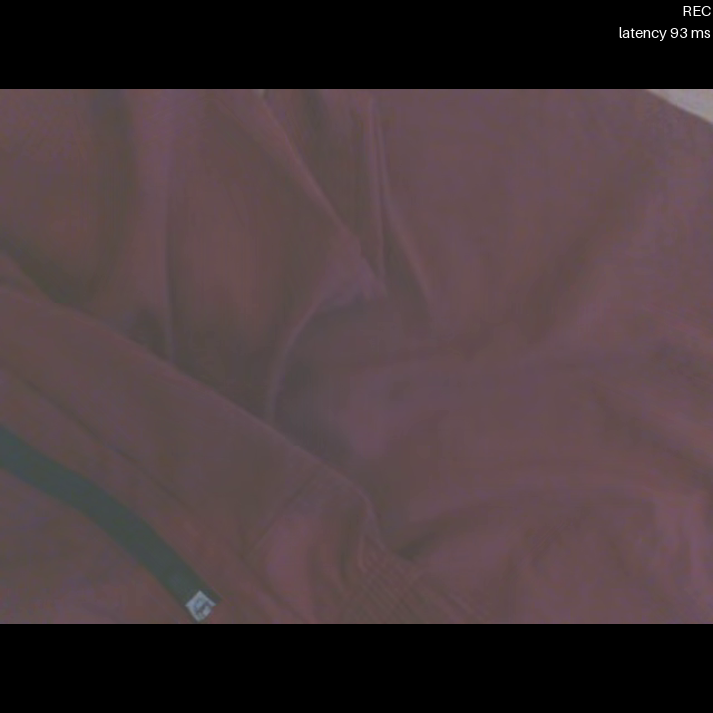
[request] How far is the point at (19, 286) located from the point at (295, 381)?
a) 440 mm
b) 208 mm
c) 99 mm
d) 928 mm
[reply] c
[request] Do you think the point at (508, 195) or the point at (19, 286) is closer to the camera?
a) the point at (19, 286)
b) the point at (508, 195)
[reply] a
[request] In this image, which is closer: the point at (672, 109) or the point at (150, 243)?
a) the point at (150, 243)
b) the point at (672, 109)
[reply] a
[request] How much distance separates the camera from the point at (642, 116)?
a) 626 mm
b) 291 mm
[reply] b
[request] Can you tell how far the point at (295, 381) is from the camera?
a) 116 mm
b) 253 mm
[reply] b
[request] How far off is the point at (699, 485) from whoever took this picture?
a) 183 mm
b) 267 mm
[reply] b
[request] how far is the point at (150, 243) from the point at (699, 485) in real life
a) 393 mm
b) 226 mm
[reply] b
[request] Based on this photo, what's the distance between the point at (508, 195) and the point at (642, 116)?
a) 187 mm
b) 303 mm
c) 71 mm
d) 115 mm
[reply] c
